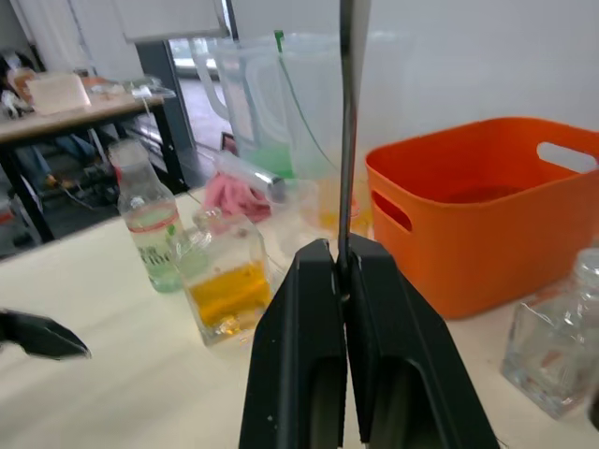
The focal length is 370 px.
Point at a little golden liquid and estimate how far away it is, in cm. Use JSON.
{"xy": [231, 299], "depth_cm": 39.6}
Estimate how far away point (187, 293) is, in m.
0.377
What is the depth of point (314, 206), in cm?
50.3
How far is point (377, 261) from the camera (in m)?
0.077
